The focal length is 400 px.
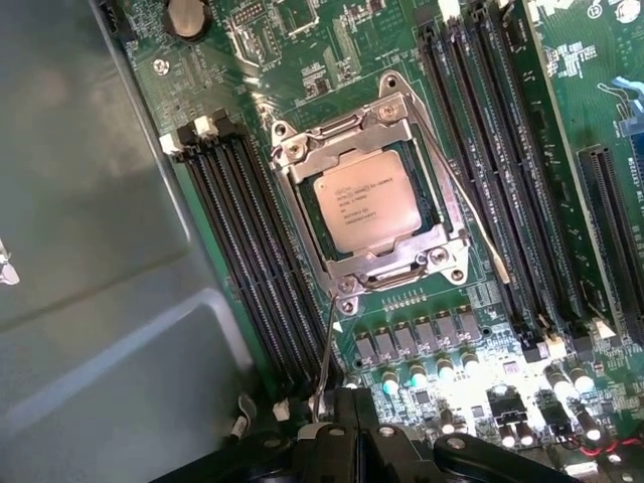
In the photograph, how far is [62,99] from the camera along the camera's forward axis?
160 millimetres

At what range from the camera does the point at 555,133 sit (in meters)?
0.145

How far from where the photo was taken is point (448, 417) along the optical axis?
0.207 metres

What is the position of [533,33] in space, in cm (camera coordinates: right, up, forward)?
(7.4, 7.4, 13.6)

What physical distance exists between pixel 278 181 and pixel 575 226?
134mm

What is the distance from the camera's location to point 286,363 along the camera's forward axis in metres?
0.222

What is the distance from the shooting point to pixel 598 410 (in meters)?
0.192

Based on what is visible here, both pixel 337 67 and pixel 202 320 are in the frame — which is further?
pixel 202 320

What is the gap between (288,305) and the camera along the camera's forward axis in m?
0.210

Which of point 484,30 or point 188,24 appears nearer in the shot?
point 484,30

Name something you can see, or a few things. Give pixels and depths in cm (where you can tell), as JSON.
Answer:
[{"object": "green circuit board", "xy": [473, 333], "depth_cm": 19.5}, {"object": "cpu", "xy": [364, 200], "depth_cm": 18.6}, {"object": "thin wire lever", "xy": [327, 341]}]

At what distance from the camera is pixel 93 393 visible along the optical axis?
13.1 centimetres

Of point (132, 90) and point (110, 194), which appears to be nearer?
point (110, 194)

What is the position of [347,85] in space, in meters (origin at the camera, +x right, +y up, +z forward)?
(0.012, 0.075, 0.184)

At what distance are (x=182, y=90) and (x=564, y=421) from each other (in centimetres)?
24.8

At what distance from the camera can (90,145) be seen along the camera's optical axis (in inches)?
6.54

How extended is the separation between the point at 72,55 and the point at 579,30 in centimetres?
21.6

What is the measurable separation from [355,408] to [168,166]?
156 millimetres
